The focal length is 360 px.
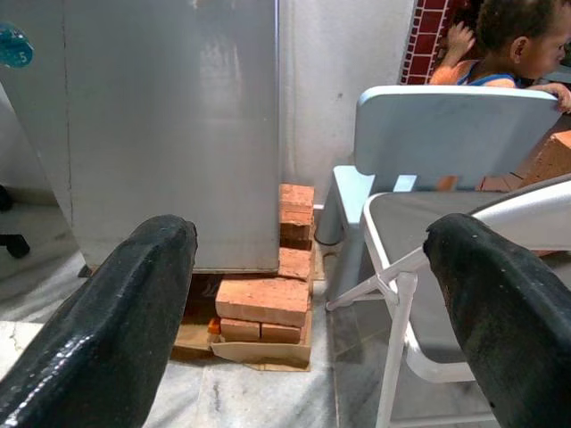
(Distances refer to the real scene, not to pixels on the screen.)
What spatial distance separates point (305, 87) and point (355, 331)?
2.294 ft

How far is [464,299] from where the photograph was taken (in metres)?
0.09

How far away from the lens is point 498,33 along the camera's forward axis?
0.77 meters

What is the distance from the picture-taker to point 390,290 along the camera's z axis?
54.9 cm

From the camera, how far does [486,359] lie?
0.08m

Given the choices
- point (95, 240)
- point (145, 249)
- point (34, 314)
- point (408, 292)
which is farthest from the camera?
point (34, 314)

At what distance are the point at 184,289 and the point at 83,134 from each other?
0.68 meters

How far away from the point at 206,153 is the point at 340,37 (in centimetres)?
53.4

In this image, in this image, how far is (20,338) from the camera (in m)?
0.98

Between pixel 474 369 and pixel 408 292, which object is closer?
pixel 474 369

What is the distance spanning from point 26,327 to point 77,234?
1.393 feet

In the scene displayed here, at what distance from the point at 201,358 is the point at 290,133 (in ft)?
2.27

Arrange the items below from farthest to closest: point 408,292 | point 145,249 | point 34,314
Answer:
1. point 34,314
2. point 408,292
3. point 145,249

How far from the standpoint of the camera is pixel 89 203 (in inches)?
29.69

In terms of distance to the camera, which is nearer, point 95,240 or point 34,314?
point 95,240

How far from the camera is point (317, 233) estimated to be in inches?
49.86

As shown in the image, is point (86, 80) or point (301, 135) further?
point (301, 135)

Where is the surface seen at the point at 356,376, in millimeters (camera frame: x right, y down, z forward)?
(177, 411, 891)

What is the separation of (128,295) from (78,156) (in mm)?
733

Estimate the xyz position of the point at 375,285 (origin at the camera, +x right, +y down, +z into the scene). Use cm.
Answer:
(15.5, 12.8, 62.0)

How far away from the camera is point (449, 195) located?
2.563 ft

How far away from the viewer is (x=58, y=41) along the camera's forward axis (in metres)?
0.56

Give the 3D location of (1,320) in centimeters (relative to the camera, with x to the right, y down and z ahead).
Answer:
(-81.4, 31.3, 102.9)
